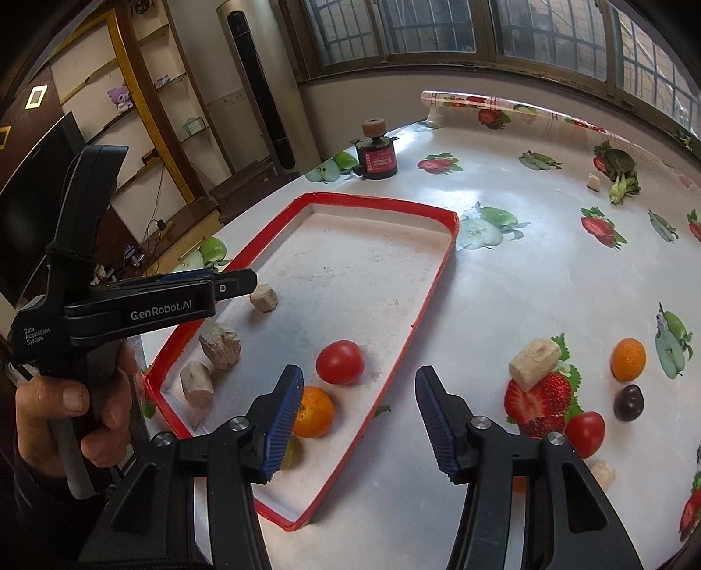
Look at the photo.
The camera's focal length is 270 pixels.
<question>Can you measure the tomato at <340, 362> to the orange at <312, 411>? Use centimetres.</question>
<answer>Around 3.8 centimeters</answer>
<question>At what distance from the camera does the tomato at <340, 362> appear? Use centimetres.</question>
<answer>Around 17.8 centimeters</answer>
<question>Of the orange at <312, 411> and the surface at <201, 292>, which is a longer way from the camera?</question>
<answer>The orange at <312, 411></answer>
